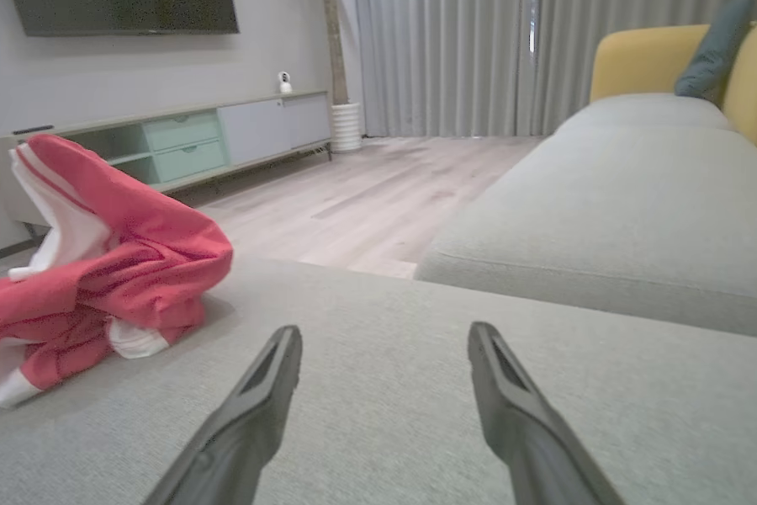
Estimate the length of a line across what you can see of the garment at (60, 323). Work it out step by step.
Real span ≈ 19.7 cm
Opposite edges: (20, 402), (136, 180)
Span in the image = √((136 − 20)² + (402 − 180)²) = 250 px
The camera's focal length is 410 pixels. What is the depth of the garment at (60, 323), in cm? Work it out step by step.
Distance from the camera = focal length × real span / span in the image = 410 × 19.7 / 250 = 32.3 cm
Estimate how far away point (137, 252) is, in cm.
34.1
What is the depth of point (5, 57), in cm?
170.1
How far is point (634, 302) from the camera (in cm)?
47.5
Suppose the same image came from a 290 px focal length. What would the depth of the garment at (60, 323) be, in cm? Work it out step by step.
Distance from the camera = focal length × real span / span in the image = 290 × 19.7 / 250 = 22.9 cm
